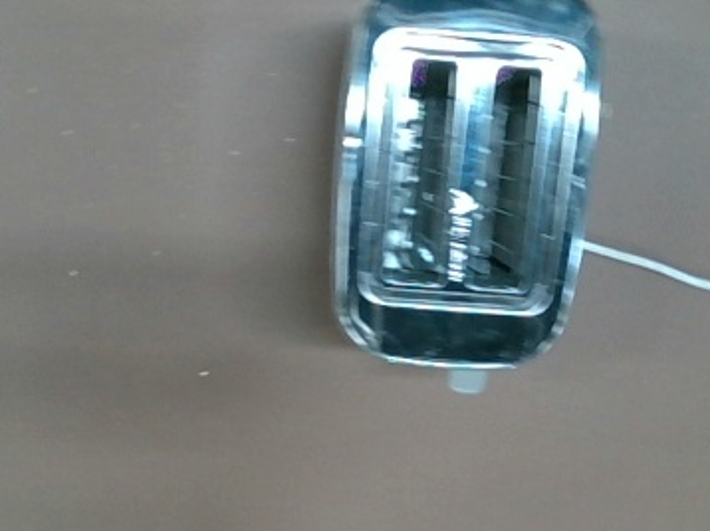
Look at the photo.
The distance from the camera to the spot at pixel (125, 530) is 692mm.
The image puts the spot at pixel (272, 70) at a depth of 636mm.
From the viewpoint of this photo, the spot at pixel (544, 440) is 694mm away.
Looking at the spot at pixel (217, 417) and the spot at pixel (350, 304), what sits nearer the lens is the spot at pixel (350, 304).
